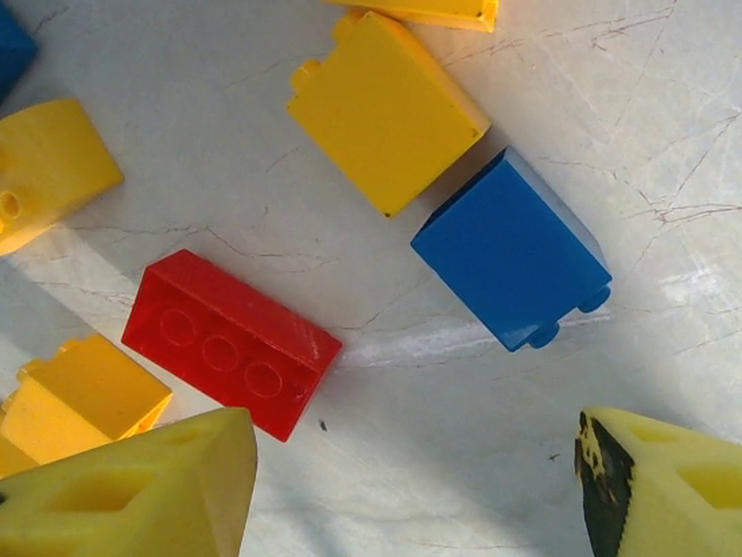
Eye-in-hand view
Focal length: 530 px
Judging from the image, the red lego at (243, 348) is about 2.5 inches long.
Of the pair the red lego at (243, 348) and the blue brick at (502, 243), the one farther out is the red lego.
The camera sees the yellow lego at (380, 105) at a depth of 4.9 inches.
Edge to edge, the red lego at (243, 348) spans 1.4 inches.
